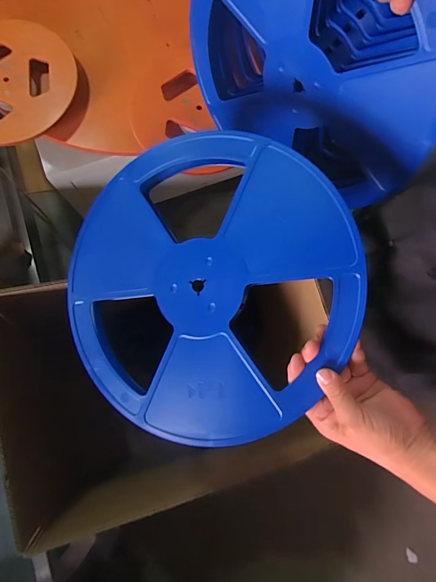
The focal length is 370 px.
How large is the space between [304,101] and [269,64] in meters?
0.056

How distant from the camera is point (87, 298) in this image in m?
0.424

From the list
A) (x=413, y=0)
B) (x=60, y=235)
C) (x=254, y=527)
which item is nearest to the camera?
(x=413, y=0)

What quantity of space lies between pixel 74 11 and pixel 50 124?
0.275 meters

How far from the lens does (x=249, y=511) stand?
3.691 ft

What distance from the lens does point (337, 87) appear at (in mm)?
388

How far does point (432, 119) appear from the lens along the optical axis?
1.142 ft

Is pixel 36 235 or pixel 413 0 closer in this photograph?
pixel 413 0

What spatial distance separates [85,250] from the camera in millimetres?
430

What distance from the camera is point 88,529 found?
1.655 ft

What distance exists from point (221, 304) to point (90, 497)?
0.501 m

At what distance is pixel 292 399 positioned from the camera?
357 mm

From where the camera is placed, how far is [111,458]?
0.827 metres

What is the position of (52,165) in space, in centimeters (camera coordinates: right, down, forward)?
(-36.2, -27.5, 81.1)

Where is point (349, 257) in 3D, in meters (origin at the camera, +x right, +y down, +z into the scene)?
(0.122, -0.031, 0.341)

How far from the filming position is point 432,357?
0.365 metres

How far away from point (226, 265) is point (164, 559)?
1.052 meters

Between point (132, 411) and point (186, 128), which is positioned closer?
point (132, 411)

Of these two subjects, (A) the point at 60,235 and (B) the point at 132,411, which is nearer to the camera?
(B) the point at 132,411

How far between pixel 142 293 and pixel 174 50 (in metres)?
0.587

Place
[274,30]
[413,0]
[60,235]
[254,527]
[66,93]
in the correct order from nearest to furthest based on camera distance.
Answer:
[413,0] < [274,30] < [66,93] < [254,527] < [60,235]

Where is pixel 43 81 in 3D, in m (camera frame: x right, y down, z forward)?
(-0.349, -0.419, 0.738)

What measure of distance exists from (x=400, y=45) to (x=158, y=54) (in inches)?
21.89
